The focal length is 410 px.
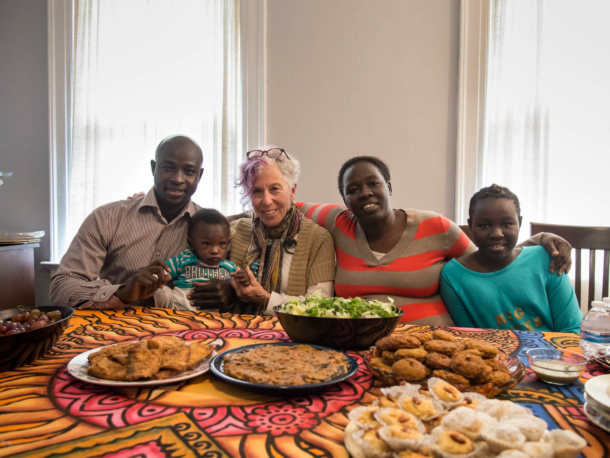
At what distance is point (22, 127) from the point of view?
154 inches

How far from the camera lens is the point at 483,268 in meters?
1.96

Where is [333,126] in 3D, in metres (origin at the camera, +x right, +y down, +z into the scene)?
(0.24, -0.88, 3.50)

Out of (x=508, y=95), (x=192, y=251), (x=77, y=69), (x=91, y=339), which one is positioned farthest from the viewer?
(x=77, y=69)

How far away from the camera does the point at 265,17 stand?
139 inches

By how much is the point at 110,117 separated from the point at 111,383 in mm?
3581

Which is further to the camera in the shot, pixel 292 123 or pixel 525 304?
pixel 292 123

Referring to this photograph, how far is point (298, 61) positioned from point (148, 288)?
8.31 feet

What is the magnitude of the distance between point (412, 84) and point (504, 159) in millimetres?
964

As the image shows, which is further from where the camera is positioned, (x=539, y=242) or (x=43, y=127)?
(x=43, y=127)

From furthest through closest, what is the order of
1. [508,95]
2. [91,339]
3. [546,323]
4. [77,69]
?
1. [77,69]
2. [508,95]
3. [546,323]
4. [91,339]

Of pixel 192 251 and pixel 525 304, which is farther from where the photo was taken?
pixel 192 251

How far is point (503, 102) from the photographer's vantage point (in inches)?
129

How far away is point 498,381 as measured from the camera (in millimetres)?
858

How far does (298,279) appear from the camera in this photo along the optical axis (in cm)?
210

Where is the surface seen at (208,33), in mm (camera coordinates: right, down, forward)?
(-867, -1757, 3713)

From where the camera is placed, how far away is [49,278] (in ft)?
12.7

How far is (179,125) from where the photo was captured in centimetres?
381

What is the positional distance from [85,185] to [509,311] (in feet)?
12.1

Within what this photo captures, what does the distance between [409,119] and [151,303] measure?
7.96 feet

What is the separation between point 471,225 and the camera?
2.03 meters

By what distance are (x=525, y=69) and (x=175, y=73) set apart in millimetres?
3001

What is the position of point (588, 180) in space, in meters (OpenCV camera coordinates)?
(2.24, -0.38, 3.18)
